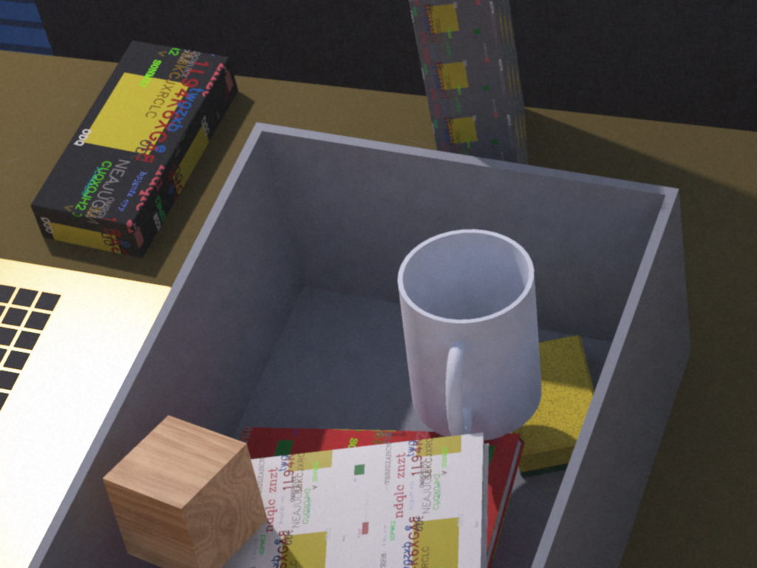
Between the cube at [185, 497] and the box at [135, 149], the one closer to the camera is the cube.
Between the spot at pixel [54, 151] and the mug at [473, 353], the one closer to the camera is the mug at [473, 353].
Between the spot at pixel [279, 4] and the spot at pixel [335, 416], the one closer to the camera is the spot at pixel [335, 416].
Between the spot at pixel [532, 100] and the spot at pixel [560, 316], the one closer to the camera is the spot at pixel [560, 316].
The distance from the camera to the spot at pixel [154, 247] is 5.8 feet.
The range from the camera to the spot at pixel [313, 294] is 5.6 feet.
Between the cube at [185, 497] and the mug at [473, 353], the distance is 0.7 feet.
